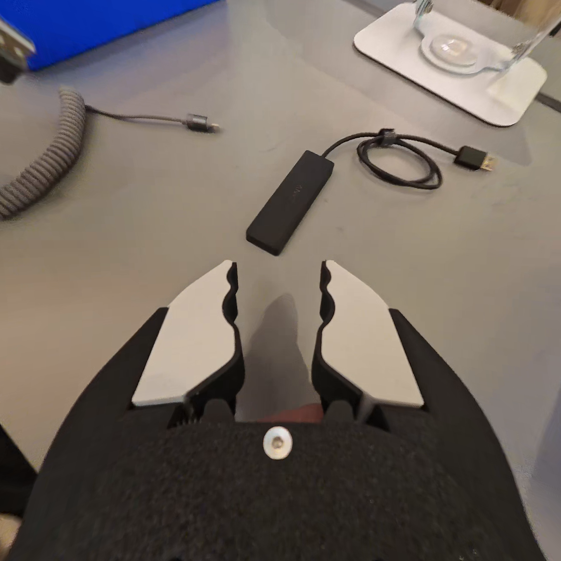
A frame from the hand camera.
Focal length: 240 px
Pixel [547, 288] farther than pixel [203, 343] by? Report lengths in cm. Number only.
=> 12.3
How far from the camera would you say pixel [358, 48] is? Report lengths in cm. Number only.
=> 29.9
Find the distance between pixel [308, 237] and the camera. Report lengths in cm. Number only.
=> 19.9
